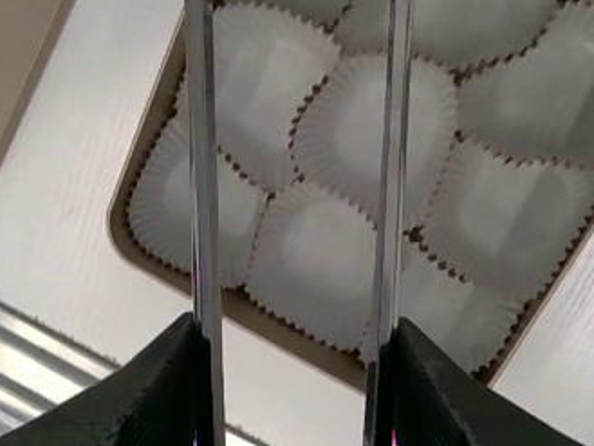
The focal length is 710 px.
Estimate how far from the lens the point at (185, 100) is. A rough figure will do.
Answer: 13 inches
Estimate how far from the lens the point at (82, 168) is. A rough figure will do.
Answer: 15 inches
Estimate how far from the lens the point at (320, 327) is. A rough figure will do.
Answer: 13 inches
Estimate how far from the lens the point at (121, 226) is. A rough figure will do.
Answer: 13 inches
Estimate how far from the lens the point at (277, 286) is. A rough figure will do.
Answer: 13 inches
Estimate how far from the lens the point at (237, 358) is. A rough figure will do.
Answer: 15 inches
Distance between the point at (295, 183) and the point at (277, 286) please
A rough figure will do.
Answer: 2 inches
